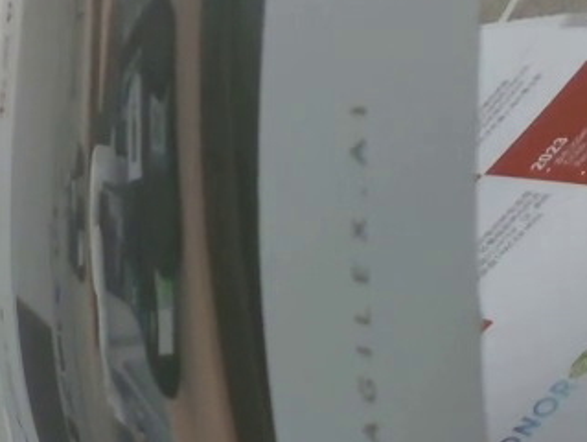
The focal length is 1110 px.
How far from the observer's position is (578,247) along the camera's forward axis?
0.276m

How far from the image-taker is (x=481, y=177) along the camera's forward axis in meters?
0.326

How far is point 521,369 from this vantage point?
25.5cm

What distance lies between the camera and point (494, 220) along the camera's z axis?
30.6 centimetres

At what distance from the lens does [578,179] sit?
29.8cm

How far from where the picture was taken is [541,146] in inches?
12.58

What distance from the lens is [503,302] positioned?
0.277 m

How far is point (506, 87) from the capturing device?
355 millimetres

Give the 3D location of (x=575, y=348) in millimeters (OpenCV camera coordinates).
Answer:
(61, 28, 250)

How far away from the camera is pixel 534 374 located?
9.88 inches
